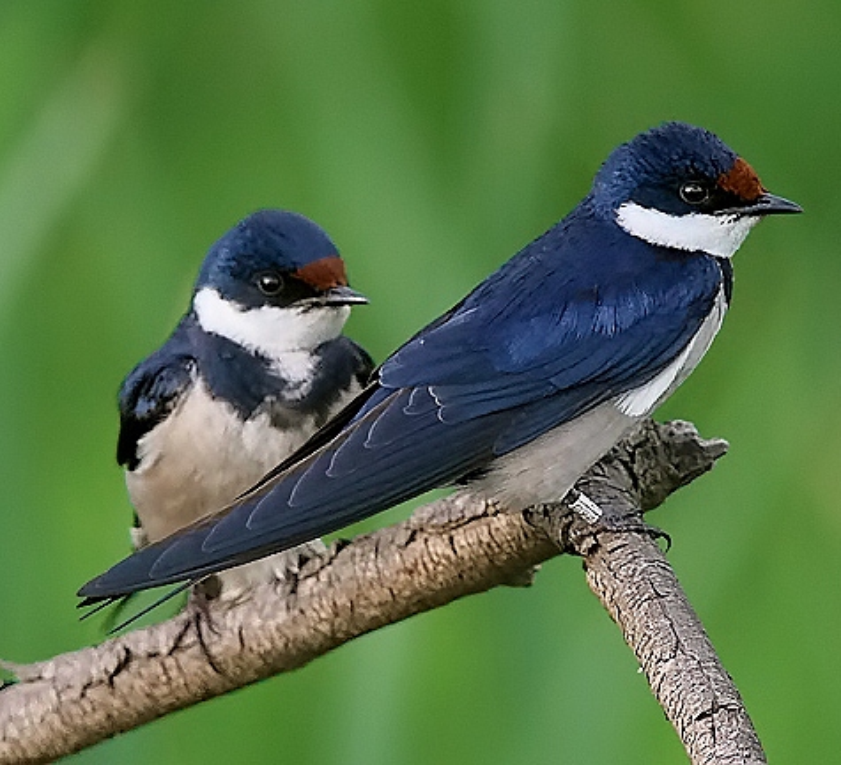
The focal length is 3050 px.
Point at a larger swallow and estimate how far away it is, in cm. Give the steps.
Location: (516, 362)
Endpoints: (91, 601), (765, 192)
Size in pixels = √((765 − 91)² + (601 − 192)²) = 788 px
Real size ≈ 13.8 cm
Depth = focal length × real size ÷ size in pixels = 3050 × 13.8 ÷ 788 = 53.4 cm
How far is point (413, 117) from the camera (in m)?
0.566
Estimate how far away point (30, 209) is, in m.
0.568
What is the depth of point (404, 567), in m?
0.508
